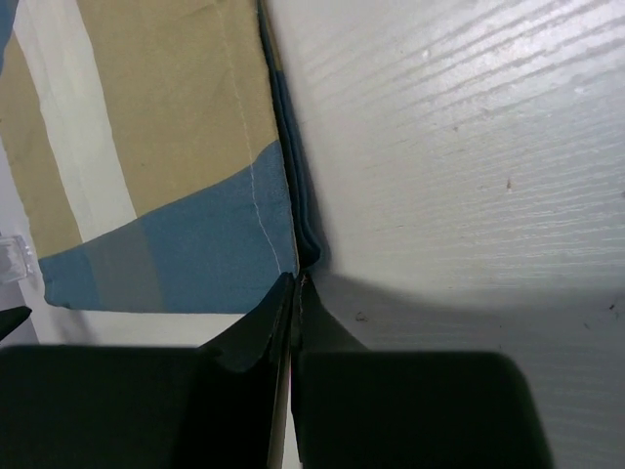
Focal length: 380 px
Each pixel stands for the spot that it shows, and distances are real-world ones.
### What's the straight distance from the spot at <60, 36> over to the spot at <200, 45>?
approximately 17.7cm

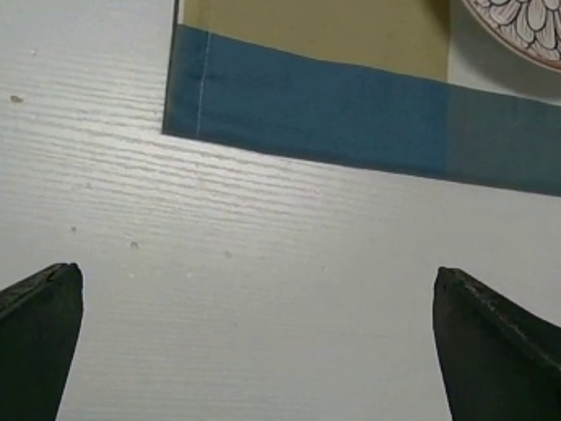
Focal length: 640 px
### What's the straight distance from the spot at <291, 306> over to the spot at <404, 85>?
approximately 16.1cm

